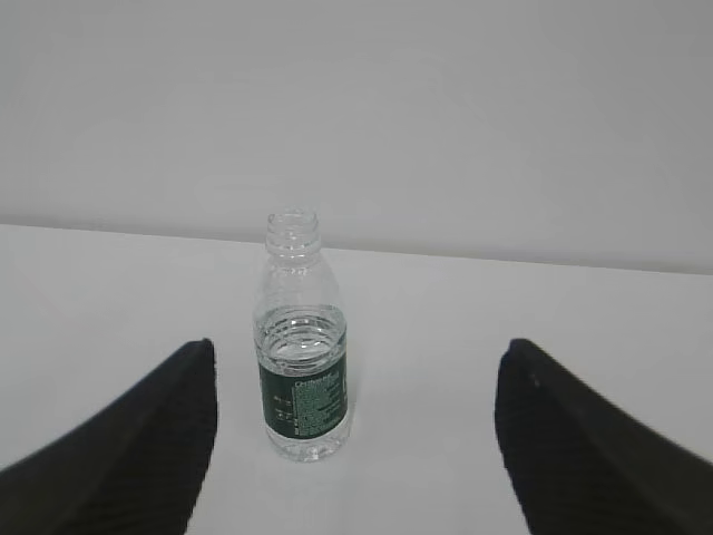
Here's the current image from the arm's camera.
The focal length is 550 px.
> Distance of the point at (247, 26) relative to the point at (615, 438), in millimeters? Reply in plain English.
A straight line from the point at (615, 438) to the point at (247, 26) would be 532mm long.
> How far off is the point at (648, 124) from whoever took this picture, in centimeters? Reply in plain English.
The estimated depth of the point at (648, 124) from the camera is 52.3cm.
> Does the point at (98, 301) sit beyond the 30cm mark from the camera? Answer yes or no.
Yes
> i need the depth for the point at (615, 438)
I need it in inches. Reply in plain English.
Relative to the camera, the point at (615, 438) sits at a depth of 3.1in.
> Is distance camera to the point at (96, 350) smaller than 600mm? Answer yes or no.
Yes
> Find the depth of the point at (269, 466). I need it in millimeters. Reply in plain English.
The point at (269, 466) is at a depth of 371mm.
